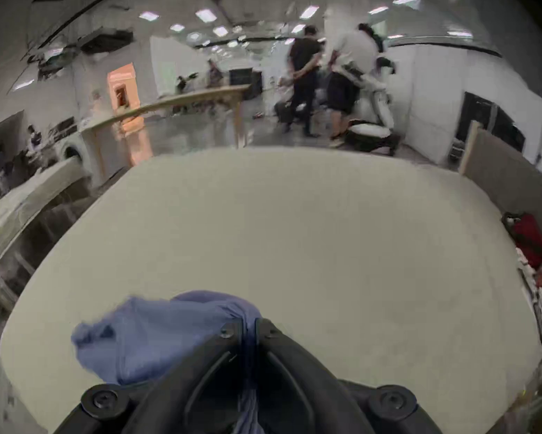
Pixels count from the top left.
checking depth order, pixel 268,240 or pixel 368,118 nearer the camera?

pixel 268,240

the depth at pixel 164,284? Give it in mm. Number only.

341

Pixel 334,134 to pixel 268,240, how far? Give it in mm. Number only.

2267

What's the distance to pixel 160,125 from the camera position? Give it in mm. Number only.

4668

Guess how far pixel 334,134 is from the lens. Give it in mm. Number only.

2268

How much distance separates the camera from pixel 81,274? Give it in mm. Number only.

340

